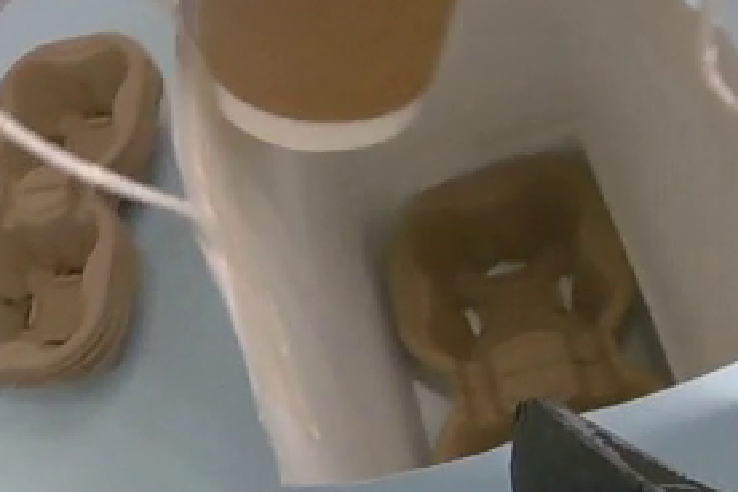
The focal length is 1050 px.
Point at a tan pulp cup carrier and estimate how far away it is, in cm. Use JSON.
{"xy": [512, 290], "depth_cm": 50.2}
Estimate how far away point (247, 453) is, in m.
0.530
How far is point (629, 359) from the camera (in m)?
0.438
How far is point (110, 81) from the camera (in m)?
0.620
